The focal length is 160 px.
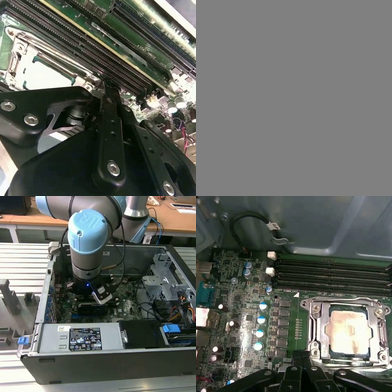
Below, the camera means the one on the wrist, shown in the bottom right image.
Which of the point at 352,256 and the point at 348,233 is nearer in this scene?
the point at 348,233

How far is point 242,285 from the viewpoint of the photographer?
184 millimetres

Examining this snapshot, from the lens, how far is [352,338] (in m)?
0.17

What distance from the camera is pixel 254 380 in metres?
0.09

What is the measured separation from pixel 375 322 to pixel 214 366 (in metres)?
0.17

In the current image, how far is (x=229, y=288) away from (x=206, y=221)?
0.08 metres

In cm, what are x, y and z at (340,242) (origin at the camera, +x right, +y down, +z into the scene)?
(5.1, -5.7, 17.9)

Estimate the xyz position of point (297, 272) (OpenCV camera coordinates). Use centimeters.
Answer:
(0.4, -2.5, 19.0)

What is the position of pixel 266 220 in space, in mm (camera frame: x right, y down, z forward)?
(-26, -70, 154)

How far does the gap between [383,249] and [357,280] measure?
45 mm

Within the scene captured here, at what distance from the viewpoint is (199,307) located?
0.17 meters

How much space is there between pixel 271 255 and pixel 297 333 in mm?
89

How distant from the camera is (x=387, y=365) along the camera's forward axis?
6.49 inches

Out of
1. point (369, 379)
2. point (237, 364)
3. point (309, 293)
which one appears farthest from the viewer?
point (309, 293)

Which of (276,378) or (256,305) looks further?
(256,305)

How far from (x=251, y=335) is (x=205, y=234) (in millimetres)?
104

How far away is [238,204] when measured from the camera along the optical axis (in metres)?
0.14

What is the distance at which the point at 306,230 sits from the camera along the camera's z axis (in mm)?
168

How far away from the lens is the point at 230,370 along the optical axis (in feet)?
0.51

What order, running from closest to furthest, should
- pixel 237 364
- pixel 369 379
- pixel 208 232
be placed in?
pixel 369 379 < pixel 208 232 < pixel 237 364

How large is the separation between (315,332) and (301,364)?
50mm

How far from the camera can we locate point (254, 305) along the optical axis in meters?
0.18

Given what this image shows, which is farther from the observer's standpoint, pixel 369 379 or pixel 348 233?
pixel 348 233
